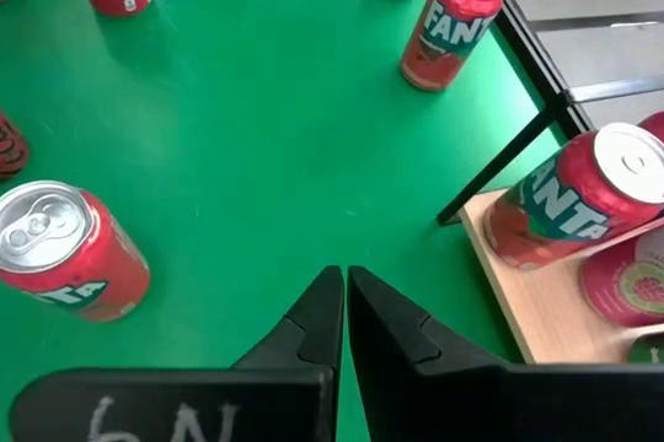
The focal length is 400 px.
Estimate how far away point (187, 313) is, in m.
0.32
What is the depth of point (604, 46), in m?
1.73
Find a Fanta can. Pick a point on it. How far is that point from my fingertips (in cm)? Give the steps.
Where the fingertips would meet: pixel (352, 285), depth ≈ 10.9 cm
Fanta can: pixel (588, 190), depth ≈ 23.1 cm
Forward = object depth − fingertip depth = 23.1 − 10.9 = 12.2 cm
Right of the fingertips ≈ 15.0 cm
Down from the fingertips ≈ -3.4 cm
Straight-line distance = √(forward² + right² + down²) = √(12.2² + 15.0² + (-3.4)²) = 19.6 cm
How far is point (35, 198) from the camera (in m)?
0.22
